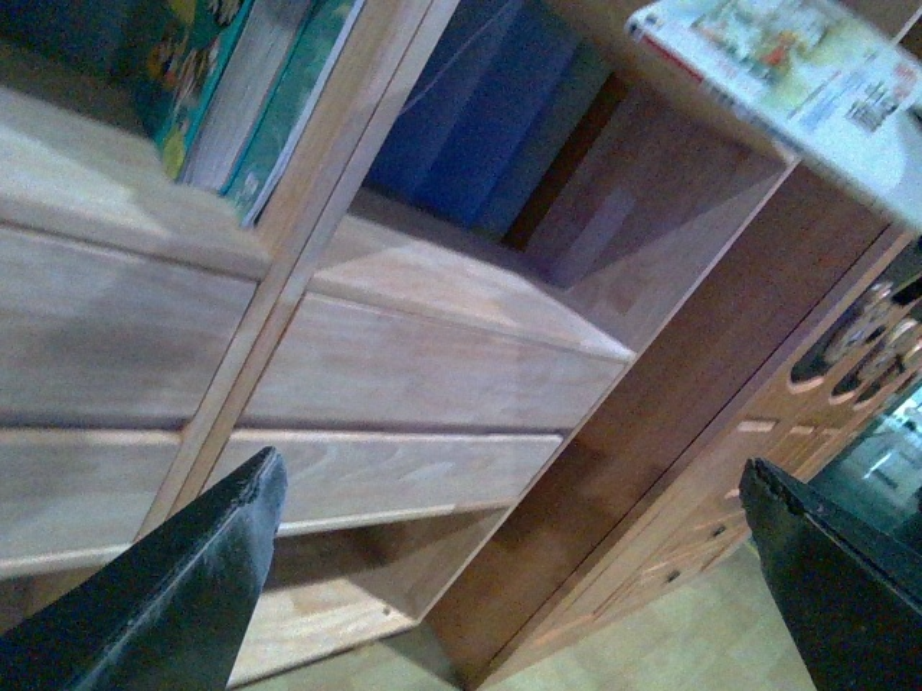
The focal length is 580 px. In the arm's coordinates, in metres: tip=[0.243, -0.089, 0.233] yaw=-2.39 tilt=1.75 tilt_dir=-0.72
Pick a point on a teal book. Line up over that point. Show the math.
Teal book: at (264, 159)
Spot straight below the gripper: below the image
Gap right in the image ≈ -0.158 m
Gap up in the image ≈ 0.352 m
Image right, in the arm's axes = (cos(yaw), sin(yaw)) = (cos(-2.39), sin(-2.39)) = (-0.731, -0.683)
Image up, in the arm's axes = (-sin(yaw), cos(yaw)) = (0.683, -0.731)
Move = gap right × image right + gap up × image up = -0.158 × (-0.731, -0.683) + 0.352 × (0.683, -0.731) = (0.356, -0.149) m
Goal = tip + move = (0.243, -0.089) + (0.356, -0.149) = (0.599, -0.238) m
Distance to move = √(0.356² + (-0.149)²) = 0.386 m
Lined up already (within 0.02 m)? 0.386 ≥ 0.02, so no
